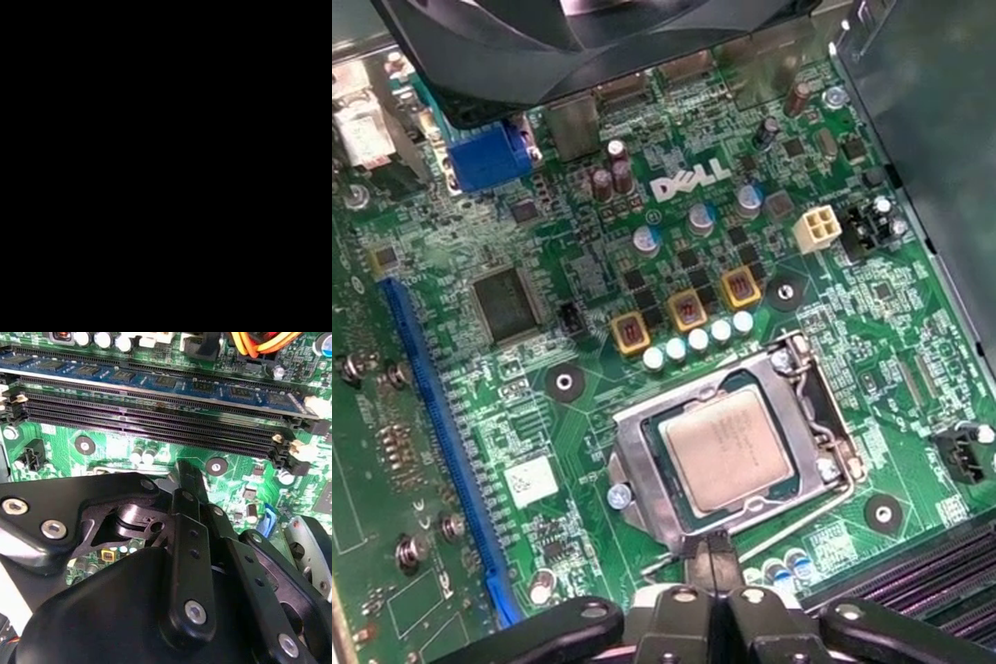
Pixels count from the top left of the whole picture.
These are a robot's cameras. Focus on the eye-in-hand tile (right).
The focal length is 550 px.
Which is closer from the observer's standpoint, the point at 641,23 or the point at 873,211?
the point at 641,23

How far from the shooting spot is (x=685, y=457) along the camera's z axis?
16.2 centimetres

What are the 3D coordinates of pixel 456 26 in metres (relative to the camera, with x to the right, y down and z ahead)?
(-0.040, -0.059, 0.106)

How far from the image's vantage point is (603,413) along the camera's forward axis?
6.64 inches

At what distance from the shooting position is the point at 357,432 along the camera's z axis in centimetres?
11.4

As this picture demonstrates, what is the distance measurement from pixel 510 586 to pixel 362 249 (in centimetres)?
10.5

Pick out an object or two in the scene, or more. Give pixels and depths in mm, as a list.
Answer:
- cpu [730, 446]: 163 mm

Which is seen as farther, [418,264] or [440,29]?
[418,264]

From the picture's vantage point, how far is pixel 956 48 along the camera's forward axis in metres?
0.147

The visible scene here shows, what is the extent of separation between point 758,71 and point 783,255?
2.24 inches

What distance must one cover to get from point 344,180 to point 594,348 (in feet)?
0.299

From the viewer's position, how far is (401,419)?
0.446 feet

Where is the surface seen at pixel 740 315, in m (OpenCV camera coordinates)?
(0.024, -0.005, 0.167)

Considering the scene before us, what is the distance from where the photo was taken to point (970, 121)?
0.152 m

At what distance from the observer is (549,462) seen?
16.6 cm

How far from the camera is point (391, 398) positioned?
0.136 metres

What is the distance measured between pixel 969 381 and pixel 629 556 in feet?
0.400

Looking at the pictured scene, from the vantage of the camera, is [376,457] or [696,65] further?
[696,65]
